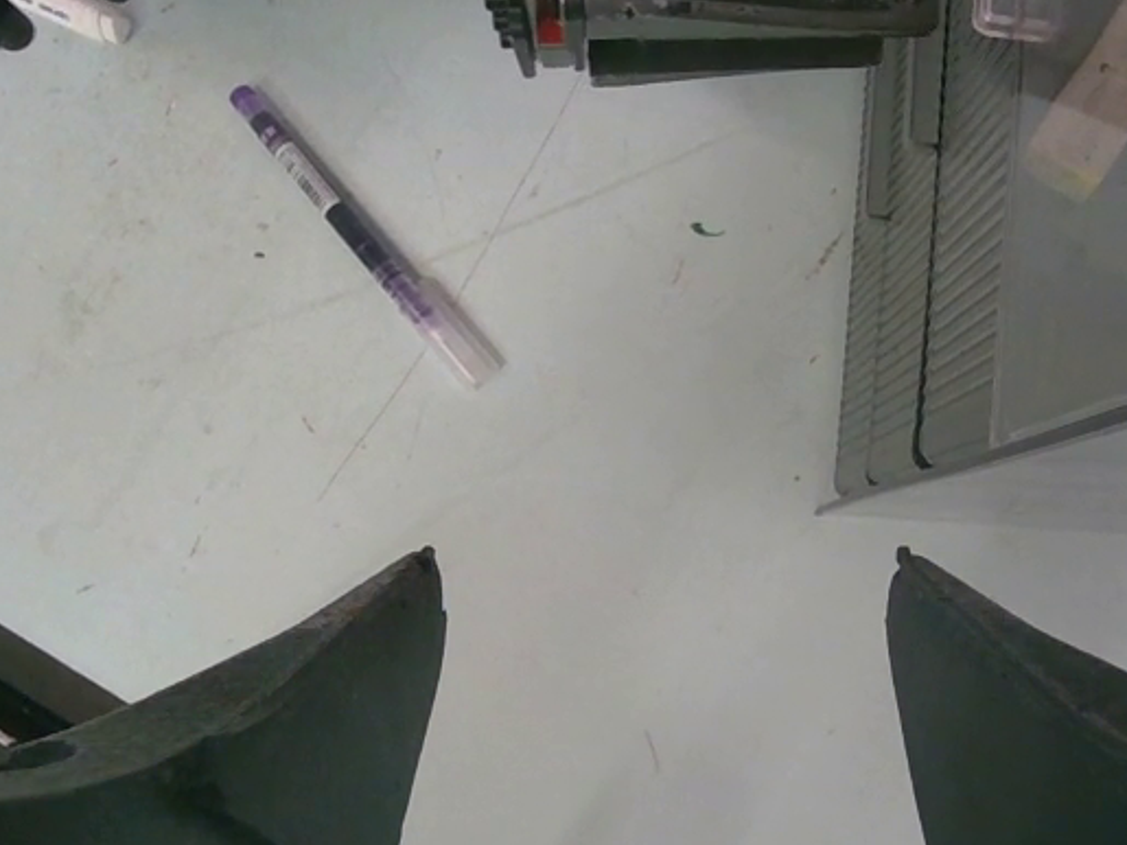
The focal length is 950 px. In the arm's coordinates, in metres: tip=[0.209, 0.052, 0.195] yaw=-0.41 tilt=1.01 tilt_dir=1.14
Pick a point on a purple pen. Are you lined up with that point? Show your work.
Purple pen: pixel (436, 316)
Spot straight below the gripper: (650, 574)
Error right in the picture: about -0.077 m
Error up in the picture: about 0.091 m
Picture right, in the arm's axes = (cos(yaw), sin(yaw)) = (cos(-0.41), sin(-0.41)) = (0.917, -0.399)
Picture up, in the arm's axes = (-sin(yaw), cos(yaw)) = (0.399, 0.917)
Move = error right * picture right + error up * picture up = -0.077 * (0.917, -0.399) + 0.091 * (0.399, 0.917) = (-0.034, 0.114) m
Goal = tip + move = (0.209, 0.052) + (-0.034, 0.114) = (0.175, 0.166) m
Length of the move = sqrt((-0.034)^2 + 0.114^2) = 0.119 m
Lined up (within 0.02 m)? 0.119 >= 0.02, so no
